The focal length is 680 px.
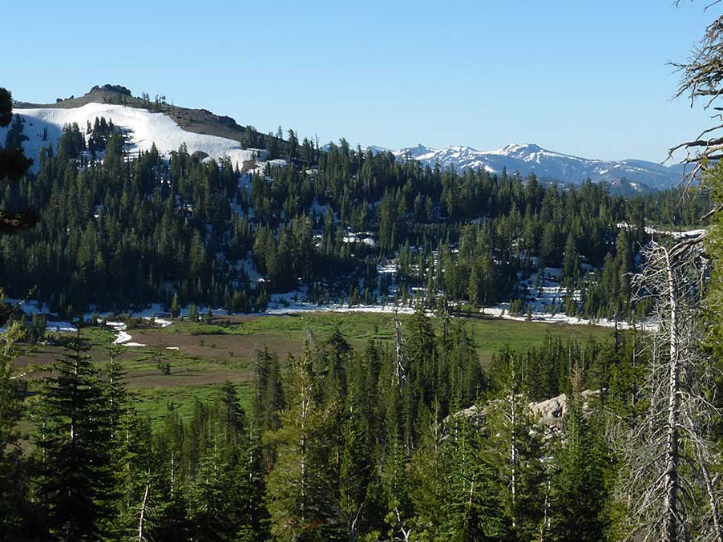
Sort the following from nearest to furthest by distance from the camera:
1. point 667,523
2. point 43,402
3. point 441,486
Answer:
point 667,523 < point 43,402 < point 441,486

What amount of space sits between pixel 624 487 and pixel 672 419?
2001 mm

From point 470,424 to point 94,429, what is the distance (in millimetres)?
26415

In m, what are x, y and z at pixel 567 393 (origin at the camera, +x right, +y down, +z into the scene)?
(21.51, 12.72, 70.26)

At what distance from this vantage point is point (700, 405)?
42.3ft

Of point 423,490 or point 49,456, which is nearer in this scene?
point 49,456

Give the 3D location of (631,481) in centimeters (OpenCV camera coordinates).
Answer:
(533, 415, 1332)

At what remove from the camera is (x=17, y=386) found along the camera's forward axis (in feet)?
89.7

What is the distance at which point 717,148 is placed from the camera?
15513 millimetres

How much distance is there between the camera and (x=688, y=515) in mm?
12916

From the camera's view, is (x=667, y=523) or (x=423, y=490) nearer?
(x=667, y=523)

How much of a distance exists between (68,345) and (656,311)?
1702 centimetres

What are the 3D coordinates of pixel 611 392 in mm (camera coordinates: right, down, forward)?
(15256, 7387, 41002)

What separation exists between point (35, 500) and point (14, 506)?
7.21 m

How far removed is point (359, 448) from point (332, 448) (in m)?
13.3

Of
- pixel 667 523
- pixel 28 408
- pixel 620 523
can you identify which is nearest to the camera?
pixel 667 523

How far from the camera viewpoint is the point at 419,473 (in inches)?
1561

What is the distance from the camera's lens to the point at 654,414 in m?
13.0

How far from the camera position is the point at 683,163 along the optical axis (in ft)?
54.2

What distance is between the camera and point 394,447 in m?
52.7

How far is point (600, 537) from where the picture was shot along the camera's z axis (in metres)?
29.4

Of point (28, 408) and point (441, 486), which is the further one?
point (441, 486)

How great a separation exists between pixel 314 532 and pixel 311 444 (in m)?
3.69
